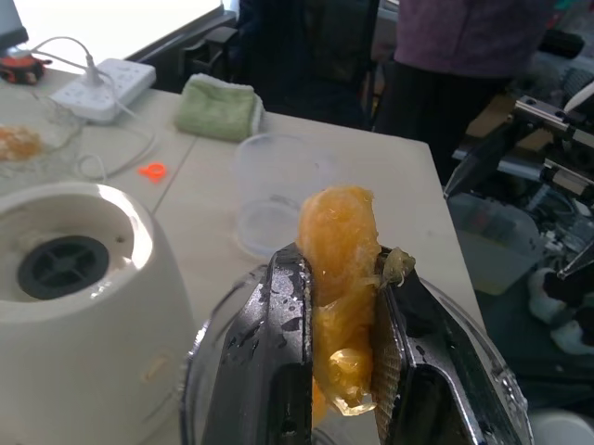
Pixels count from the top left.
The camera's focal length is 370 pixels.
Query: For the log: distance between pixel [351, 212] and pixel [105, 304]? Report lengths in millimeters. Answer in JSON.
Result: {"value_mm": 156}
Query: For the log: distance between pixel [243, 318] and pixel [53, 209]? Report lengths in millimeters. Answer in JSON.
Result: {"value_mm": 212}
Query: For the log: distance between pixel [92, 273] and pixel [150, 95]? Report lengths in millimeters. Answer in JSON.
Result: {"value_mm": 524}
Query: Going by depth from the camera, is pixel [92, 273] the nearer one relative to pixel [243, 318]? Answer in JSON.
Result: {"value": false}
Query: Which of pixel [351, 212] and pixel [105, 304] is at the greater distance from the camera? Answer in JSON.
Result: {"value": "pixel [105, 304]"}
